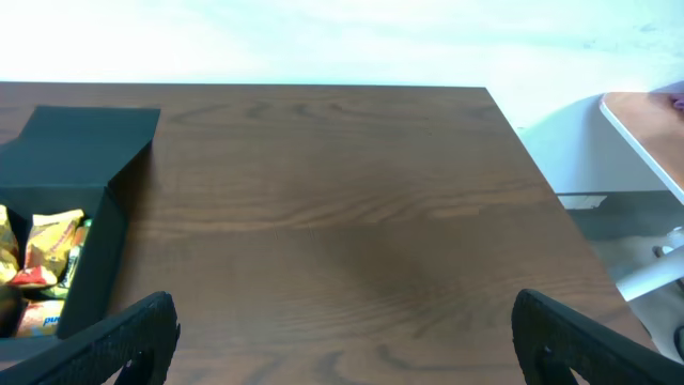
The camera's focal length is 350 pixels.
Assess if point (255,196) is at a larger distance from the camera than point (537,171). (yes/no) No
At what distance from the camera does point (247,32) appear? (in millimetres) A rough figure will do. About 638 mm
Next, the distance between point (388,133) and point (324,171). (in millimetres) A rough figure will do. About 167 mm
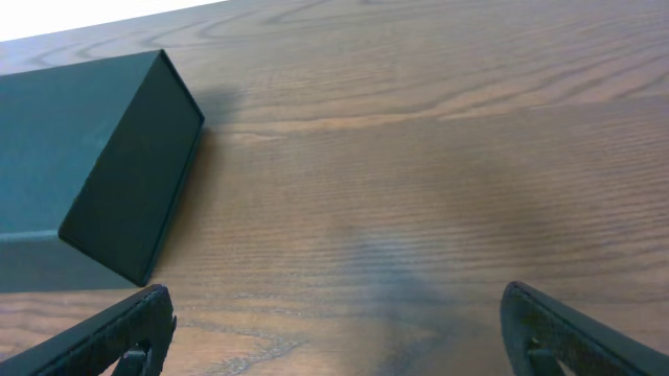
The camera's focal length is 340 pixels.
Assess if point (564,125) is at a larger distance from the camera than point (268,311). (yes/no) Yes
At what distance from the camera does point (68,201) appear? (in millimetres) A rough figure will do. About 197 mm
Next, the distance between point (484,333) and point (534,236). (in millimetres) A rough figure will do. About 74 mm
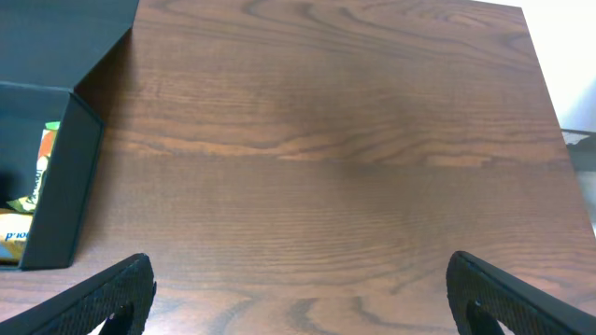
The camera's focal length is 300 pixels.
Assess if point (82,104) is at a larger distance from the camera than point (174,41). (yes/no) No
At what distance from the camera does point (80,100) appear? (in millimetres) A rough figure will do. About 332 mm
Next, the distance between point (437,229) and point (80,100). (in millimetres) A rough figure will do. About 480 mm
